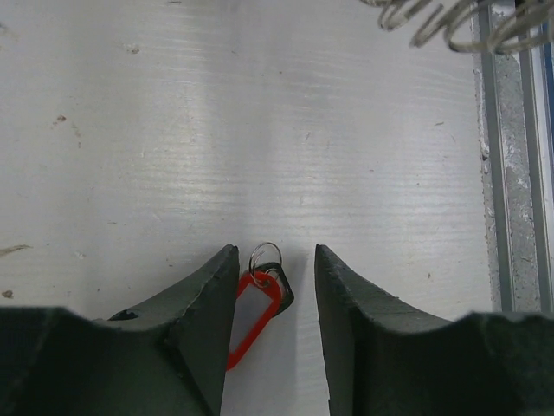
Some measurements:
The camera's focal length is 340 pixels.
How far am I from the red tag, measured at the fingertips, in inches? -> 1.0 in
